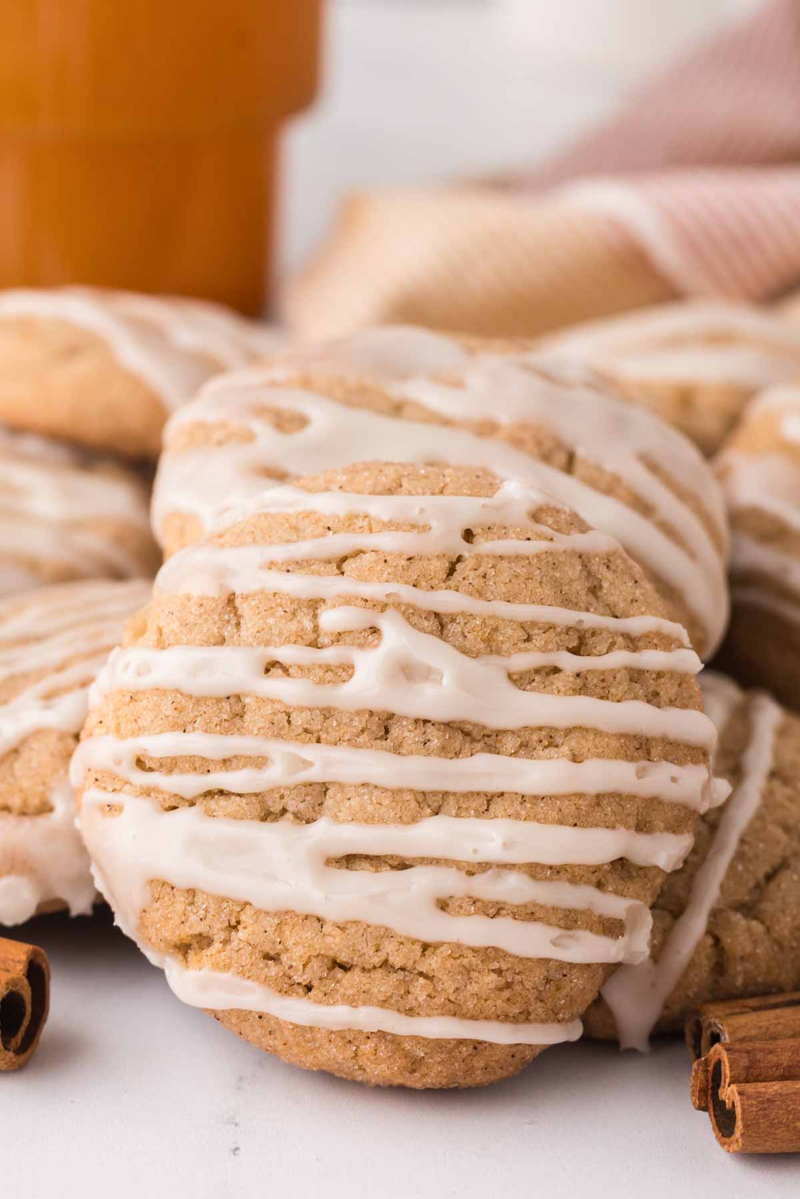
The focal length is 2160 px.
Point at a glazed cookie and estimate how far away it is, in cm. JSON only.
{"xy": [395, 770], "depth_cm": 24.1}
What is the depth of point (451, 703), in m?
0.242
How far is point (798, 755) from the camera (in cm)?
27.5
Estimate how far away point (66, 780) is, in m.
0.262
